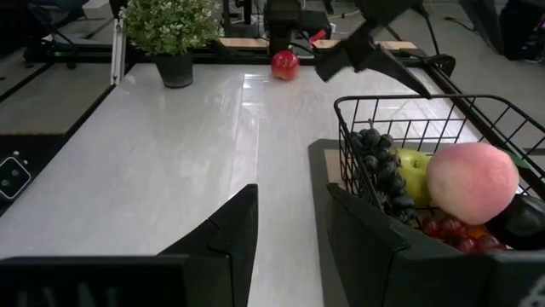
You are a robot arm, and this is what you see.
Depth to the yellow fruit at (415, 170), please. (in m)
0.324 m.

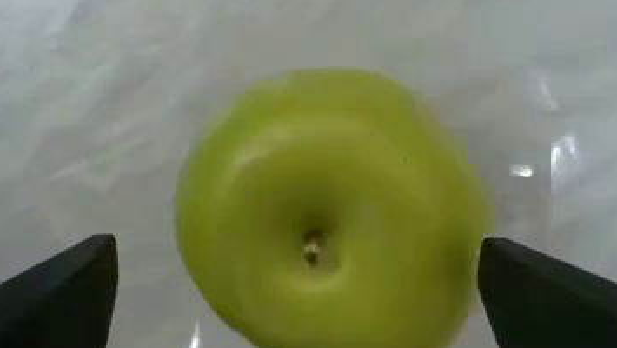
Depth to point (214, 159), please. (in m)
0.147 m.

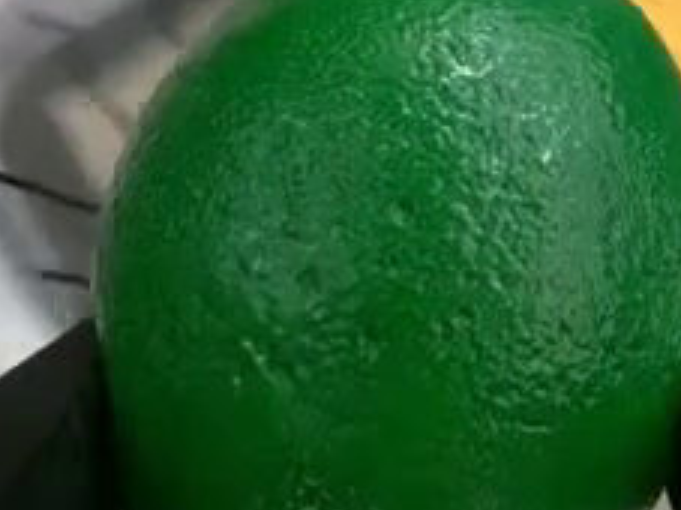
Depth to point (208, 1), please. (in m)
0.335 m.

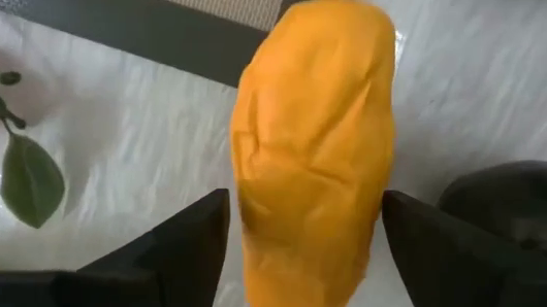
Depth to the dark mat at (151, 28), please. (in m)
0.144 m.

